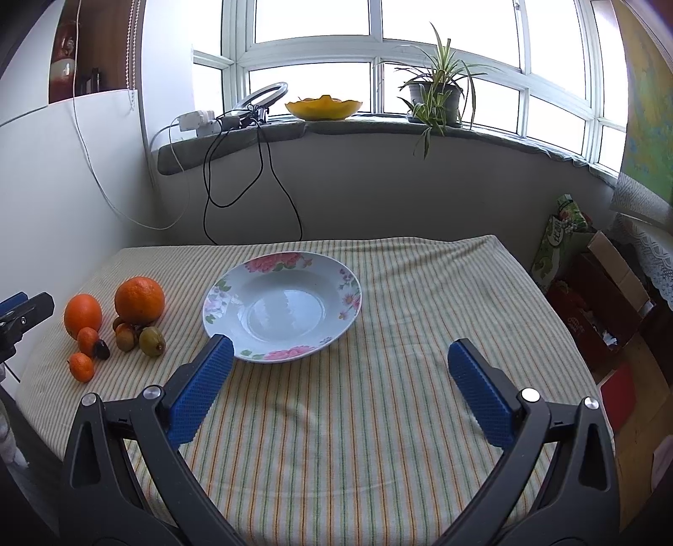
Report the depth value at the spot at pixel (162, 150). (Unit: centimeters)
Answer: 51.5
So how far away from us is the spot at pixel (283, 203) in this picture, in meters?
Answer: 0.600
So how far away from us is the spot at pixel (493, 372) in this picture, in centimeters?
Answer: 7.2
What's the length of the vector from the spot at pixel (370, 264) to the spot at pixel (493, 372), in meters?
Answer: 0.299
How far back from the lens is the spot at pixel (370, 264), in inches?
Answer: 14.5
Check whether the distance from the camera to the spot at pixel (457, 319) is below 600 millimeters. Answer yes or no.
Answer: yes
